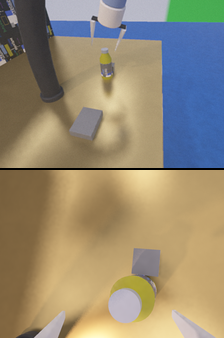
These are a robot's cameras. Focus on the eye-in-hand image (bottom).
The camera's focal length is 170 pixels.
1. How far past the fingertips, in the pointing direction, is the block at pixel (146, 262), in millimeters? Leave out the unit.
103
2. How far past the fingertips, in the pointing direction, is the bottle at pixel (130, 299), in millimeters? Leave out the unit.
6
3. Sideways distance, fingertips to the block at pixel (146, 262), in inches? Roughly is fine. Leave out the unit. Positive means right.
+2
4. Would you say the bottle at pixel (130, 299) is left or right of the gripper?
right
